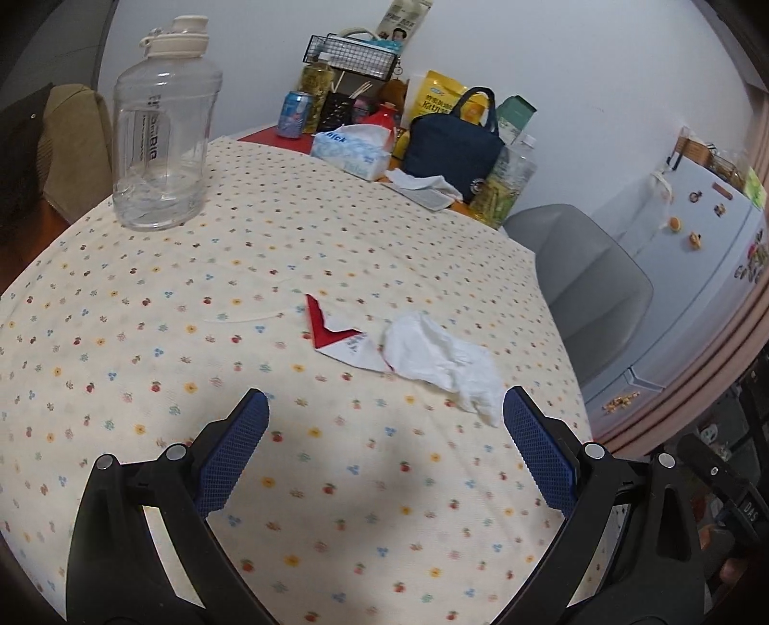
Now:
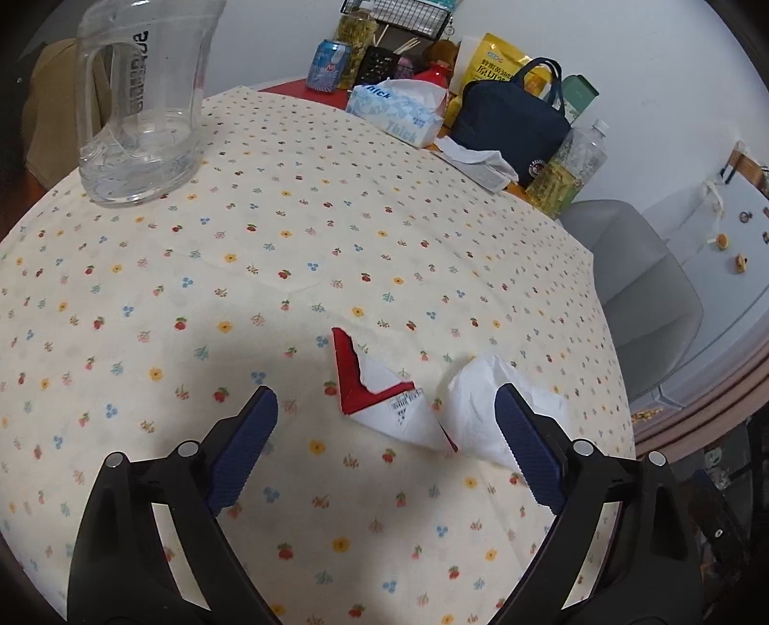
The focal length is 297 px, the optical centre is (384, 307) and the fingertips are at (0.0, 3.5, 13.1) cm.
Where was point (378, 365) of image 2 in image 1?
[337, 321]
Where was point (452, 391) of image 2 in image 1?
[388, 335]
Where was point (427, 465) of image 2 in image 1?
[374, 383]
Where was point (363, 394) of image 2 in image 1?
[328, 336]
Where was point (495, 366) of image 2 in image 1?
[421, 321]
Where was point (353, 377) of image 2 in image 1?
[321, 326]
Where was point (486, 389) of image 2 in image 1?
[415, 335]
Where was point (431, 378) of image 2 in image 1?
[375, 331]
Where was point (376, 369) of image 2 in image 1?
[335, 321]
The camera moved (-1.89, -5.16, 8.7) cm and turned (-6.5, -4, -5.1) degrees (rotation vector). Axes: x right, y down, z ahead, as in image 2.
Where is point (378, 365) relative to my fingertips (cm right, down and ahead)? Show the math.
Match in image 1: (337, 321)
Lens distortion: small
With the camera's turn undone = (337, 321) rotated by (6.5, 4, 5.1) degrees = (358, 284)
Disparity in y = 284 - 365 = -81 px
Pixels from centre = 284 - 307 = -23 px
Depth = (focal length * move down - pixels from centre * move ahead) / disparity = (297 * (-5.16) - (-23) * 8.7) / (-81) = (-1532.52 - (-200.1)) / (-81) = -1332.42 / (-81) = 16.4 cm
Right of the camera = (x - centre x) * depth / focal length = (378 - 384) * 16.4 / 297 = -0.3 cm
Down from the camera = (y - centre y) * depth / focal length = (365 - 307) * 16.4 / 297 = 3.2 cm
From the fingertips = (right, down, depth) - fingertips = (-0.3, 3.2, 16.4) - (0.0, 3.5, 13.1) = (-0.3, -0.3, 3.3) cm
If I closed now, would that point be between the fingertips? no
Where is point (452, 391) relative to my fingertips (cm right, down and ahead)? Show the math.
Match in image 1: (388, 335)
Lens distortion: small
With the camera's turn undone = (388, 335) rotated by (6.5, 4, 5.1) degrees = (408, 302)
Disparity in y = 302 - 391 = -89 px
Pixels from centre = 302 - 307 = -5 px
Depth = (focal length * move down - pixels from centre * move ahead) / disparity = (297 * (-5.16) - (-5) * 8.7) / (-89) = (-1532.52 - (-43.5)) / (-89) = -1489.02 / (-89) = 16.7 cm
Right of the camera ≈ 4.0 cm
Down from the camera ≈ 4.9 cm
From the fingertips = (right, down, depth) - fingertips = (4.0, 4.9, 16.7) - (0.0, 3.5, 13.1) = (4.0, 1.4, 3.6) cm
If I closed now, would that point be between the fingertips? no
